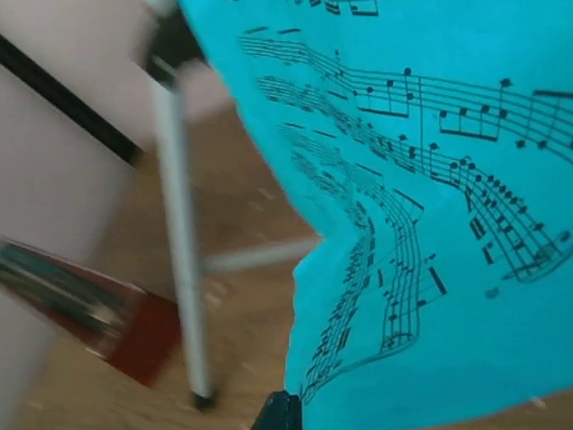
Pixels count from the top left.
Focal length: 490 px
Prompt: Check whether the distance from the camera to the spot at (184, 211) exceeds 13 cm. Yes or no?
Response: yes

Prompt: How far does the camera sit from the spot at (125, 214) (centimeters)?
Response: 81.4

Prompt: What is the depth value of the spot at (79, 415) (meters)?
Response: 0.560

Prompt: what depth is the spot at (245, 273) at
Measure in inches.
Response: 20.2

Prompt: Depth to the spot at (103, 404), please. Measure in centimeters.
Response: 54.5

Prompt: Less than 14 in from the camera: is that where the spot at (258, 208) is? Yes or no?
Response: no

